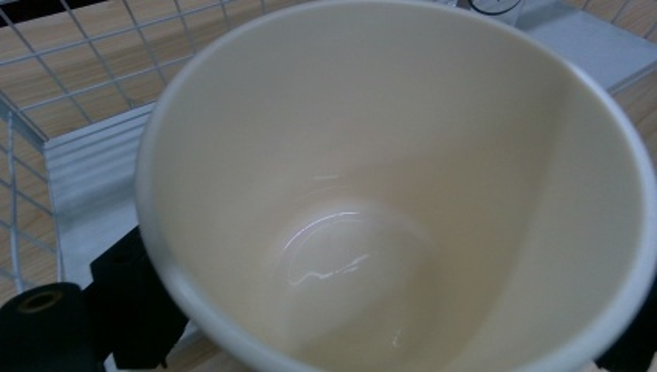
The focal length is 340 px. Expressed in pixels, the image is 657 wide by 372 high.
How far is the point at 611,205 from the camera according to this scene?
6.8cm

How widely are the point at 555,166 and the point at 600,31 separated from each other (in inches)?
9.88

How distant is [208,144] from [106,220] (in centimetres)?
12.0

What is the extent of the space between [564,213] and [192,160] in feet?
0.294

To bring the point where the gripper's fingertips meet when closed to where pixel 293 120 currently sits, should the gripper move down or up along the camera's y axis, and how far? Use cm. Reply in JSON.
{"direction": "up", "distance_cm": 2.8}

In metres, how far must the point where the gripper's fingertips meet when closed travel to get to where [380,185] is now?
0.025

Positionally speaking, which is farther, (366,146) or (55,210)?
(55,210)

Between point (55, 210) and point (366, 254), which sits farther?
point (55, 210)

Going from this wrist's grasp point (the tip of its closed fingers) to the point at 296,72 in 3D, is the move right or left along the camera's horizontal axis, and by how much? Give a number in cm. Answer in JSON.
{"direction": "left", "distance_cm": 1.9}

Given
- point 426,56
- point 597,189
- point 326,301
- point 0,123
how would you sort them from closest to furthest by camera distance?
point 597,189, point 426,56, point 326,301, point 0,123

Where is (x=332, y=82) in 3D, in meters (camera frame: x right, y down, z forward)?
(0.001, -0.032, 0.103)

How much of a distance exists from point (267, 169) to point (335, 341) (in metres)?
0.061

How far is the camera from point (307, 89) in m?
0.102

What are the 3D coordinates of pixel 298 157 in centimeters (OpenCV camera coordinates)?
(-1.1, -1.0, 11.8)

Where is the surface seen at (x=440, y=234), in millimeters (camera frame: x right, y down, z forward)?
(41, 18, 123)

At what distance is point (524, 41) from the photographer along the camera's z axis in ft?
0.280

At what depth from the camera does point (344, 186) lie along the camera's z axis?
0.448ft

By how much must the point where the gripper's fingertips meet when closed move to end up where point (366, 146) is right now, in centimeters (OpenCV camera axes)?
(0.4, -2.2, 1.0)

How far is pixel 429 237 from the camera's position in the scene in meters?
0.128

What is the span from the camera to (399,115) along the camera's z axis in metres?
0.112

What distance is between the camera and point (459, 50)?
0.094m

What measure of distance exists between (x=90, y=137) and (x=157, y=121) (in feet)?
0.570

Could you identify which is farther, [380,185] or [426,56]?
[380,185]

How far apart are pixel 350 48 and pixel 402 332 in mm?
91

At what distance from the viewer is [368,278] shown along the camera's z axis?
12.4cm

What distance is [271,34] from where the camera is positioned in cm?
8.9

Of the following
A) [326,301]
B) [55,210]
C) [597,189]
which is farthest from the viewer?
[55,210]
